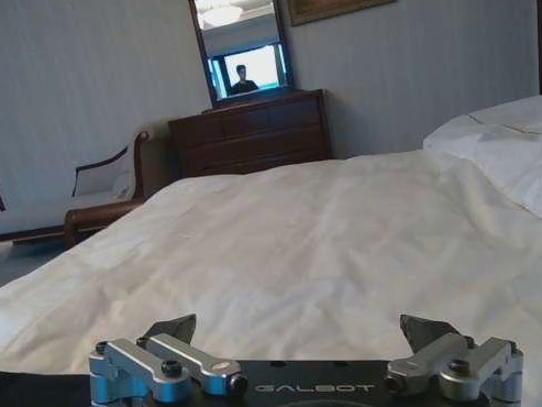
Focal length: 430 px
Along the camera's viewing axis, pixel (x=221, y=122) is 315.3 cm out.
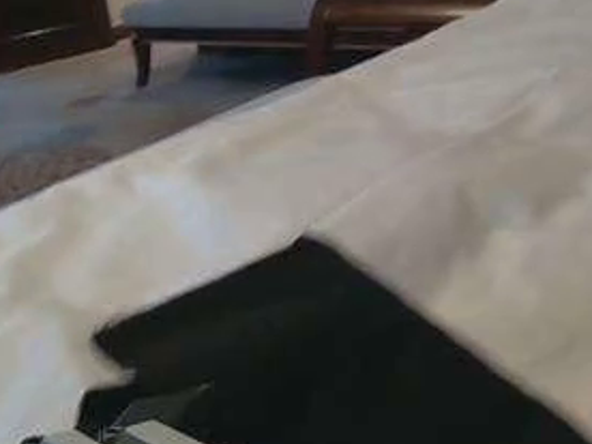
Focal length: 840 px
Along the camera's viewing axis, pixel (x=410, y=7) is 163.6 cm out.
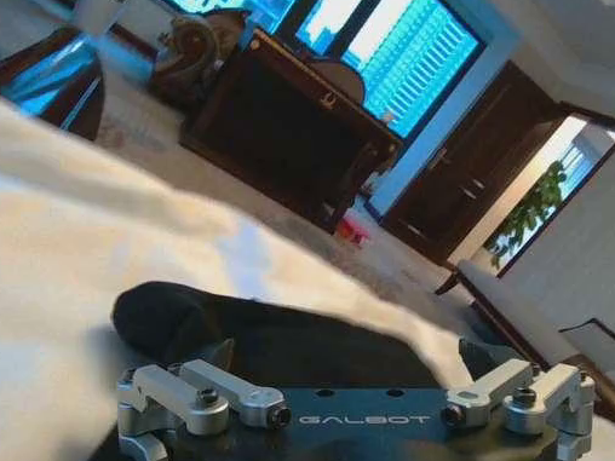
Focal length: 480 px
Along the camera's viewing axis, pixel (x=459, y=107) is 452.8 cm out.
